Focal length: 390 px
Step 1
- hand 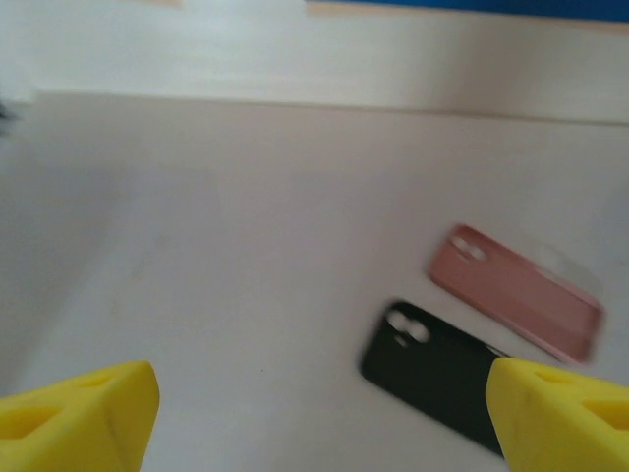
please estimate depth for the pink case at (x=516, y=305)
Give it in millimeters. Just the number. 345
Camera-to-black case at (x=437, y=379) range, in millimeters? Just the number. 298
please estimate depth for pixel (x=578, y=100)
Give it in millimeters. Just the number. 506
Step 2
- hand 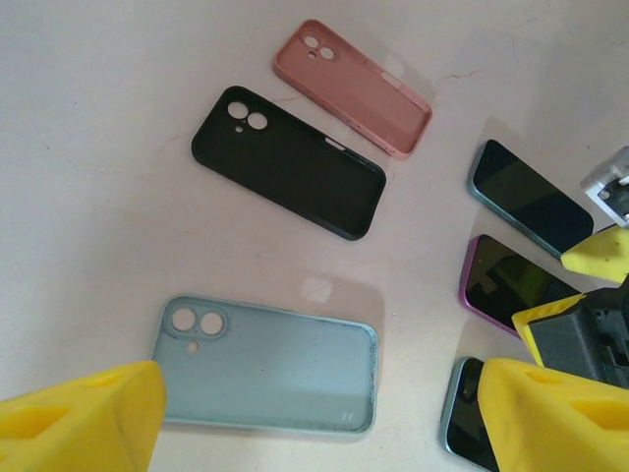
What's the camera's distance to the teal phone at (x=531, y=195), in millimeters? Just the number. 381
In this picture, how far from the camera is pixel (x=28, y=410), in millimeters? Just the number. 70
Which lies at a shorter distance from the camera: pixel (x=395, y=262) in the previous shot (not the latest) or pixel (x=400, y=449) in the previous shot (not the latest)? pixel (x=400, y=449) in the previous shot (not the latest)
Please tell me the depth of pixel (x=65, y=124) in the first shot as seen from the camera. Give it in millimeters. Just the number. 445
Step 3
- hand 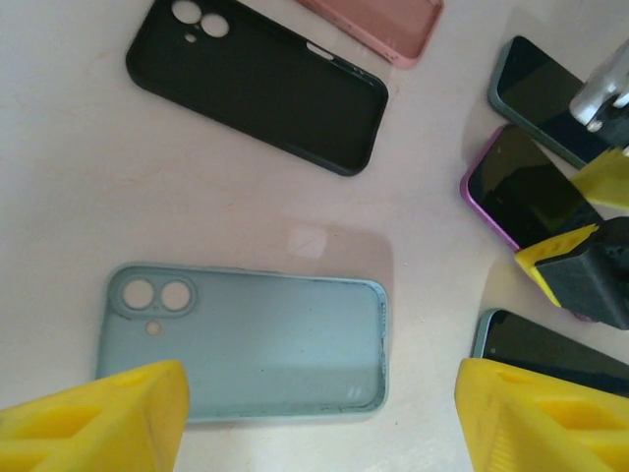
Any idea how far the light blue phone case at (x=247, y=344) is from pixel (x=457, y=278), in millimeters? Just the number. 141
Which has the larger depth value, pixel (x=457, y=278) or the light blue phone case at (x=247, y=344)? pixel (x=457, y=278)
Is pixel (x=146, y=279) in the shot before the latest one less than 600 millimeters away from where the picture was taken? yes
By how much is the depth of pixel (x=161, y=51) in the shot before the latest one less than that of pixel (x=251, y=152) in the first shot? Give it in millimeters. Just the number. 131
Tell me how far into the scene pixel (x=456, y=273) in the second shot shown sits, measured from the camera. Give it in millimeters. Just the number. 330
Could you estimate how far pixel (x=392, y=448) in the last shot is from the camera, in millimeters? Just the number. 217
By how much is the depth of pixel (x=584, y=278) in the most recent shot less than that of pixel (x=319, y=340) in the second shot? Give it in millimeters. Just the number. 69
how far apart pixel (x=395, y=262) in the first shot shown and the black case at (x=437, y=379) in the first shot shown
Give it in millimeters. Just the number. 111
